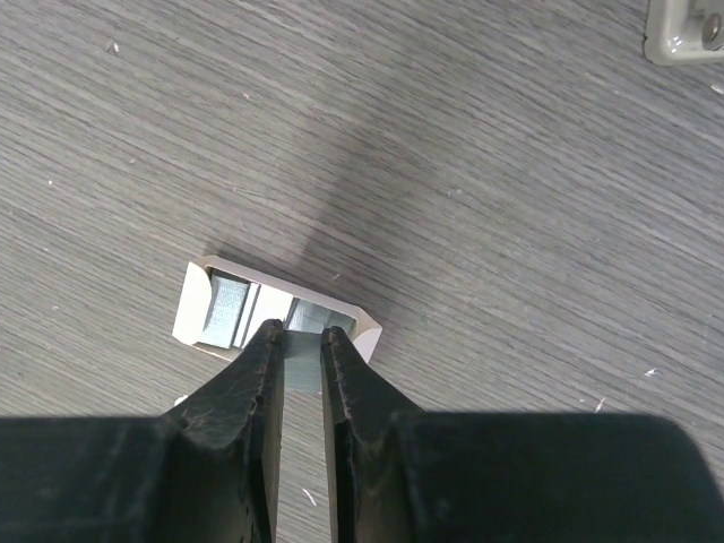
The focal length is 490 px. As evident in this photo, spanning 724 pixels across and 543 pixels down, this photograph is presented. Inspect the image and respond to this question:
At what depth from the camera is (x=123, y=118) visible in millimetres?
155

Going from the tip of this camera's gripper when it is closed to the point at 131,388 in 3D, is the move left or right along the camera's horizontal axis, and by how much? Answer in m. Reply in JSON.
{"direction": "left", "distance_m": 0.075}

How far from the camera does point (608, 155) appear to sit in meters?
0.155

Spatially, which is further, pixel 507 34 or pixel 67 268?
pixel 67 268

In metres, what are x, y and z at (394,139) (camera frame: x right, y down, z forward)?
(0.010, -0.041, 0.156)

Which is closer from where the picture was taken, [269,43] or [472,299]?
[269,43]

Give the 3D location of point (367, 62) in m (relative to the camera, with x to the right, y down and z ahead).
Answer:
(0.001, -0.063, 0.149)

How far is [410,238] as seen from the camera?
0.165 meters

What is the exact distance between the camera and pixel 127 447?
0.103 ft

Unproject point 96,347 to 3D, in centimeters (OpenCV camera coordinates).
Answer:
(-10.5, 3.0, 18.3)

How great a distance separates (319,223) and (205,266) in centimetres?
4.1

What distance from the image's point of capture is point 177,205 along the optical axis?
164mm

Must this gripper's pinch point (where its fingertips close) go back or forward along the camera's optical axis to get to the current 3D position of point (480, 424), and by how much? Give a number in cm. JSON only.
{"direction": "back", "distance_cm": 11.4}

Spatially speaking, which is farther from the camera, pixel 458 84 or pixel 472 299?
pixel 472 299

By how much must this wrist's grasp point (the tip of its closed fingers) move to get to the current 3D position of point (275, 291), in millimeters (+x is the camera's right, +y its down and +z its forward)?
(-11, -13, 12)

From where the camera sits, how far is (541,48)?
14.6cm

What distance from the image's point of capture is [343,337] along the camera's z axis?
0.424 ft

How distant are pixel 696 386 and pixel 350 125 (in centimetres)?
14.8

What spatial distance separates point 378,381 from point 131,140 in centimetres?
12.0

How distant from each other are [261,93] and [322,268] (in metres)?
0.061

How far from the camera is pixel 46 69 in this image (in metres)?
0.151

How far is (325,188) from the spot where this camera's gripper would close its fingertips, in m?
0.049

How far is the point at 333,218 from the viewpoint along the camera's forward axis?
164 millimetres

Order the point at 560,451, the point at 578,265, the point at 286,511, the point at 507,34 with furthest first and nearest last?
the point at 286,511, the point at 578,265, the point at 507,34, the point at 560,451

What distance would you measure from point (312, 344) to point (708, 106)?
0.434 ft

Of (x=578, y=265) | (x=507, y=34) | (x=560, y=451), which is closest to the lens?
(x=560, y=451)

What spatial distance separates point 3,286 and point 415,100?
0.550ft
